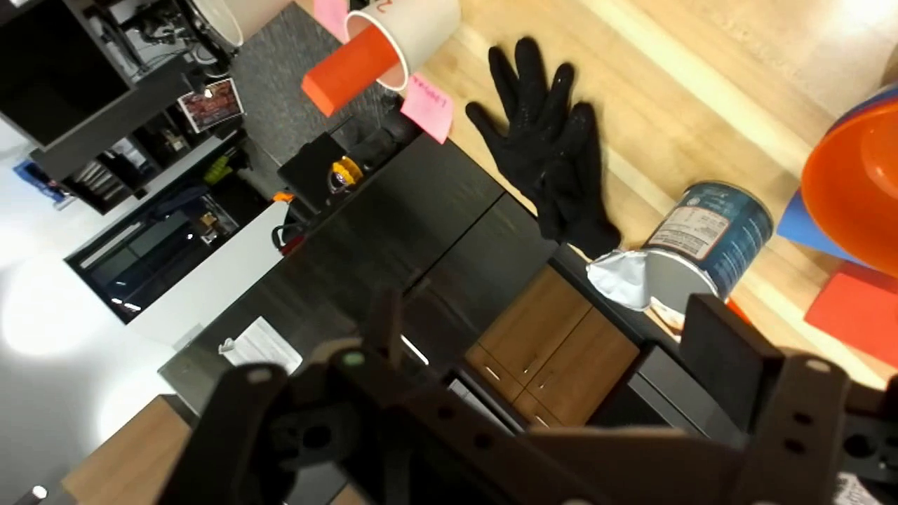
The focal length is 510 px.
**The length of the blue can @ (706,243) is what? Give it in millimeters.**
Somewhere around 110 millimeters.

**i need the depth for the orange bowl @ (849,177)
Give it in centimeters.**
The camera is 31.4 centimeters from the orange bowl @ (849,177).

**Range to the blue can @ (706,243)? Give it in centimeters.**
Looks like 38.4 centimeters.

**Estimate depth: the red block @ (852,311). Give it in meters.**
The red block @ (852,311) sits about 0.367 meters away.

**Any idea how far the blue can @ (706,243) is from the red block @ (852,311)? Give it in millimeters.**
It comes to 109 millimeters.

